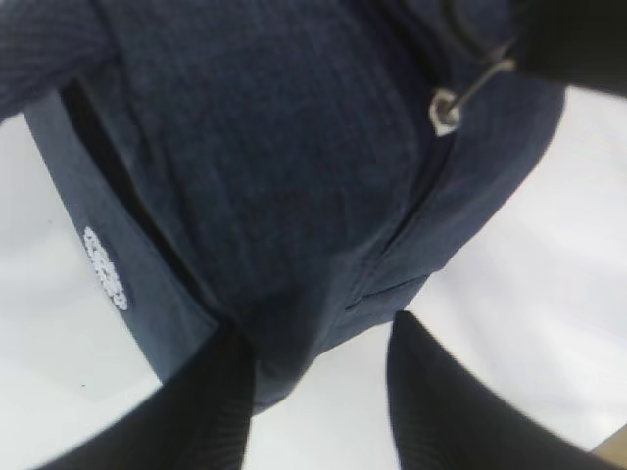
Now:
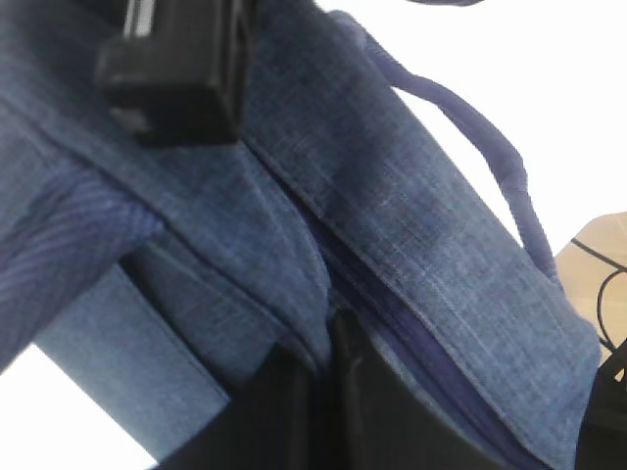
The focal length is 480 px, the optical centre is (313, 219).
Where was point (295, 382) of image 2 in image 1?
on the gripper
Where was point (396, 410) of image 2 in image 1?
on the gripper
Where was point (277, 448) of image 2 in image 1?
on the gripper
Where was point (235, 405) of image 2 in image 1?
on the gripper
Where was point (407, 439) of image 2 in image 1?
on the gripper
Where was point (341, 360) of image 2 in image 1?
on the gripper
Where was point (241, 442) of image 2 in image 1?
on the gripper
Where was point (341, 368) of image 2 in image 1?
on the gripper
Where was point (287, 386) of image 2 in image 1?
on the gripper
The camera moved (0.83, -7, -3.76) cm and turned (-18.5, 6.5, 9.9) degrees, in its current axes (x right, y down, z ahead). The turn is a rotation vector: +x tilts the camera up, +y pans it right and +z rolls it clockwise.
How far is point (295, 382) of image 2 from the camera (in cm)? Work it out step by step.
Match in image 1: it moves with the camera, so can't triangulate
Estimated depth: about 8.5 cm
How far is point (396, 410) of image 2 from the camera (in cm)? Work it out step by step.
Match in image 1: it moves with the camera, so can't triangulate
Estimated depth: about 7.6 cm
